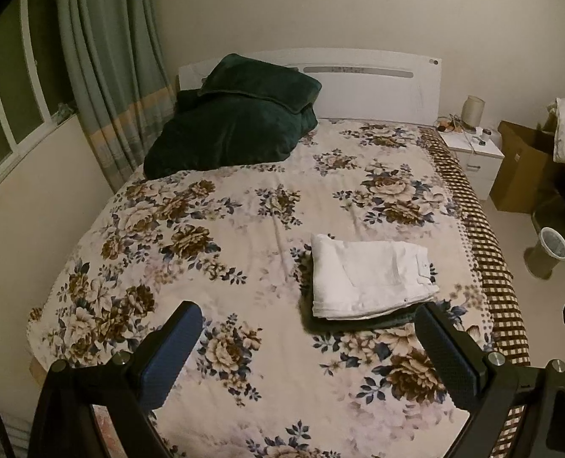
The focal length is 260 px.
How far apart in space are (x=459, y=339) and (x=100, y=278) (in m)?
1.027

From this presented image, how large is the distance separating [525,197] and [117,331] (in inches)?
93.73

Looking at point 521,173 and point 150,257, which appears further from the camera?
point 521,173

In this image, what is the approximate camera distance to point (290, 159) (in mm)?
1170

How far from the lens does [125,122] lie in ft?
4.117

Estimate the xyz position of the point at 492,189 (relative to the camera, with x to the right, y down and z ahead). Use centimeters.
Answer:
(156.0, -29.3, 146.1)

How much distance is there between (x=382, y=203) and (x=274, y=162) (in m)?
0.530

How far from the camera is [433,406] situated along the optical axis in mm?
406

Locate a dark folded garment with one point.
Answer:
(346, 323)

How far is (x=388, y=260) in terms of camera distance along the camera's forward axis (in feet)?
1.913

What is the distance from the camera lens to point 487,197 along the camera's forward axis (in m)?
1.403

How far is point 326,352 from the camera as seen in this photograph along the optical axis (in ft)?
1.817

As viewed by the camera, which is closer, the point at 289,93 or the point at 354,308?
the point at 354,308

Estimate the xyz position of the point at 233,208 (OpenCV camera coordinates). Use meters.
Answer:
(-0.184, -0.076, 0.961)

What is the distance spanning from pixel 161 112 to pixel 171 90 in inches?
7.41

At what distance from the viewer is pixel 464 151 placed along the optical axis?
1.218 meters

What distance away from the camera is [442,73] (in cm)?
120.0

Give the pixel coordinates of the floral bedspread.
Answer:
(220, 235)

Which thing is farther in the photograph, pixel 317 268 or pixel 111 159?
pixel 111 159
